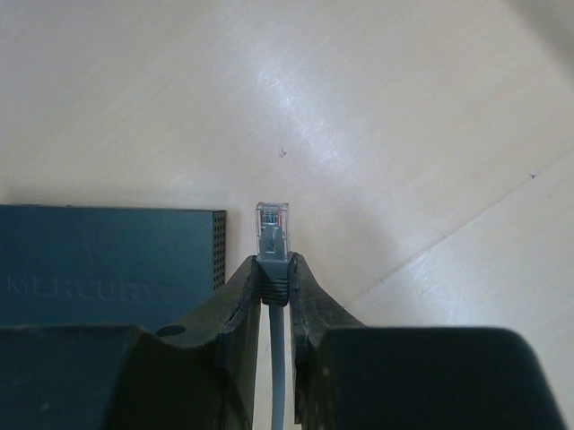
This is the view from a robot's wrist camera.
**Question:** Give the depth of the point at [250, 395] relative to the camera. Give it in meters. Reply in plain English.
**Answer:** It's roughly 0.098 m from the lens.

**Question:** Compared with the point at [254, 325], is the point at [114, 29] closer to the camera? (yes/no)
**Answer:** no

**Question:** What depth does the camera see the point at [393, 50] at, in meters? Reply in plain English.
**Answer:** Roughly 0.208 m from the viewpoint.

